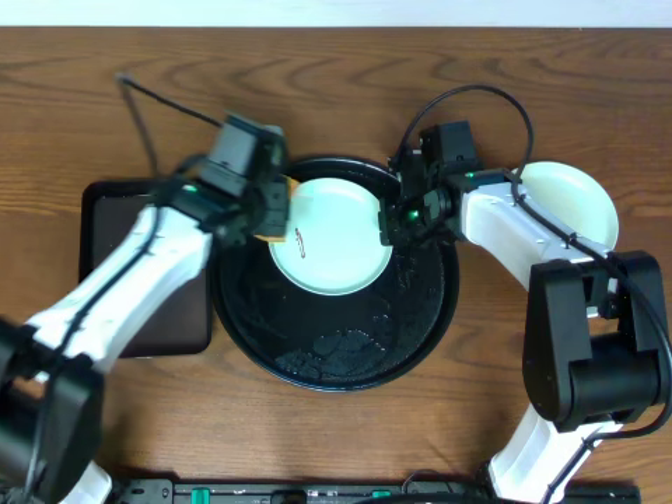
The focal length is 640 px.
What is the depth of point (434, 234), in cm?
81.4
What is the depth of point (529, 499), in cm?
63.8
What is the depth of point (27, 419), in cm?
46.4
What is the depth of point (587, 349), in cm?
48.0
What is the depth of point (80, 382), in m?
0.43
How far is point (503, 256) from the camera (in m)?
0.60
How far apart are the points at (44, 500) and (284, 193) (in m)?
0.42
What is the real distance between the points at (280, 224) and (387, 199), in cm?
18.4
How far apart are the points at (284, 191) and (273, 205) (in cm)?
2.1
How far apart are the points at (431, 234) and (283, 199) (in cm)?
21.3
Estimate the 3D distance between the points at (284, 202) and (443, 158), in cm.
19.4
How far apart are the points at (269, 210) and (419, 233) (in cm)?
21.6
